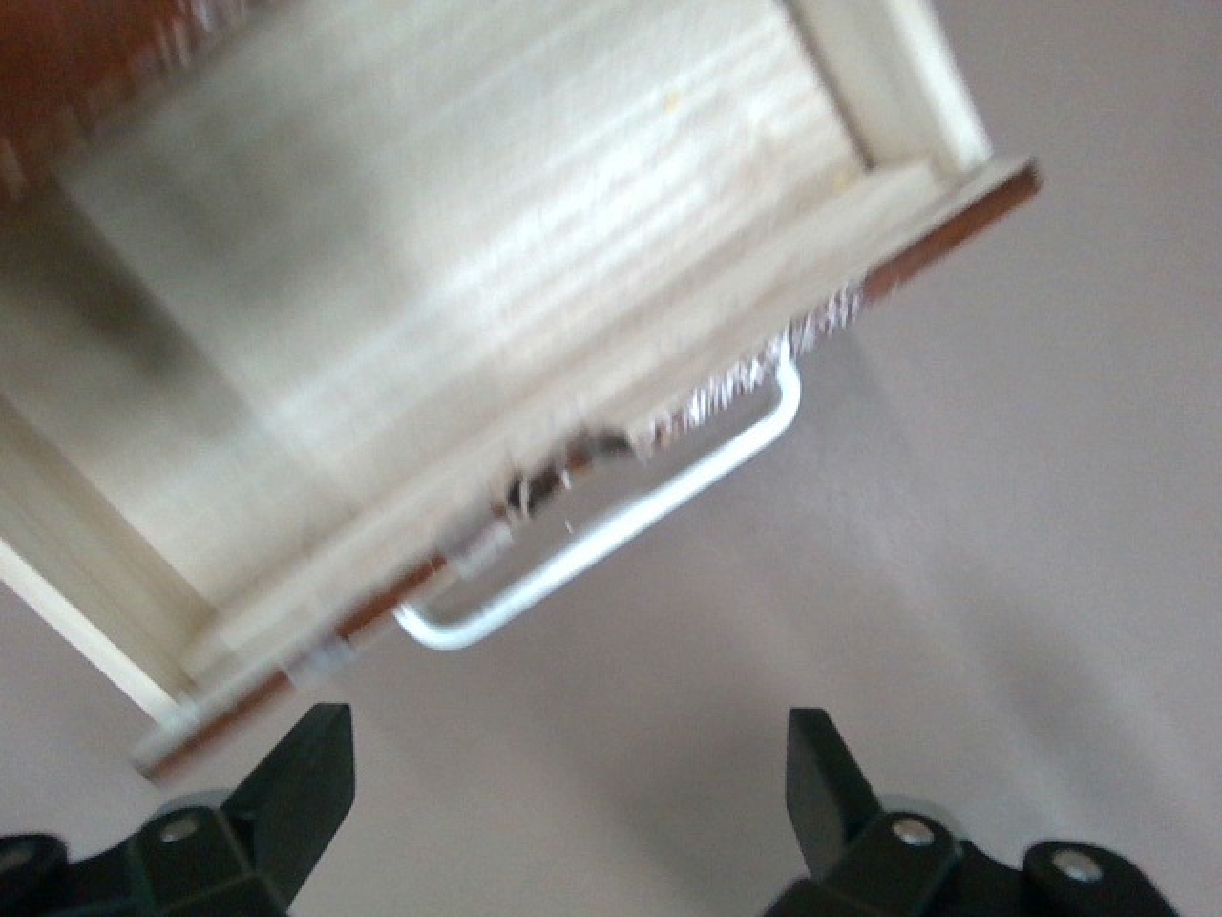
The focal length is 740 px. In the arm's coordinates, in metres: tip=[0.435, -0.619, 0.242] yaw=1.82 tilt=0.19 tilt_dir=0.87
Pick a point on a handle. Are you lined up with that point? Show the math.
Handle: at (621, 524)
Where the gripper would land: (555, 570)
Gap right in the image: about 0.024 m
Gap up in the image: about 0.016 m
Image right, in the arm's axes = (cos(yaw), sin(yaw)) = (cos(1.82), sin(1.82)) = (-0.247, 0.969)
Image up, in the arm's axes = (-sin(yaw), cos(yaw)) = (-0.969, -0.247)
Move = gap right * image right + gap up * image up = 0.024 * (-0.247, 0.969) + 0.016 * (-0.969, -0.247) = (-0.021, 0.019) m
New position = tip + move = (0.435, -0.619) + (-0.021, 0.019) = (0.414, -0.600) m
Length of the move = sqrt((-0.021)^2 + 0.019^2) = 0.028 m
Lined up (within 0.02 m)? 0.028 >= 0.02, so no
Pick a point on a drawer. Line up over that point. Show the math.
Drawer: at (417, 266)
Where the gripper would land: (555, 570)
Gap right in the image: about -0.044 m
Gap up in the image: about 0.107 m
Image right, in the arm's axes = (cos(yaw), sin(yaw)) = (cos(1.82), sin(1.82)) = (-0.247, 0.969)
Image up, in the arm's axes = (-sin(yaw), cos(yaw)) = (-0.969, -0.247)
Move = gap right * image right + gap up * image up = -0.044 * (-0.247, 0.969) + 0.107 * (-0.969, -0.247) = (-0.093, -0.069) m
New position = tip + move = (0.435, -0.619) + (-0.093, -0.069) = (0.342, -0.688) m
Length of the move = sqrt((-0.093)^2 + (-0.069)^2) = 0.116 m
Lined up before moving (within 0.02 m)? 0.116 >= 0.02, so no
